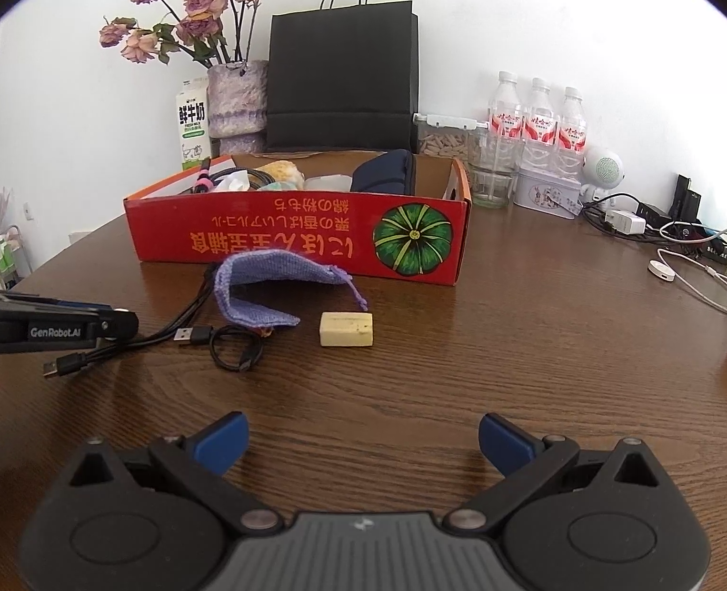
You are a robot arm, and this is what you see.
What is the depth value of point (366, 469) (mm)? Point (366, 469) sits about 140 mm away.
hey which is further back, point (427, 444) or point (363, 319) The more distant is point (363, 319).
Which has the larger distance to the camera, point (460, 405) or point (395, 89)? It would be point (395, 89).
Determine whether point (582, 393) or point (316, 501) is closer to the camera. Point (316, 501) is closer.
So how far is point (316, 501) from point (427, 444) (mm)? I'd say 57 mm.
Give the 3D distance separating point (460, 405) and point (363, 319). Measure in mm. Best guess: 79 mm.
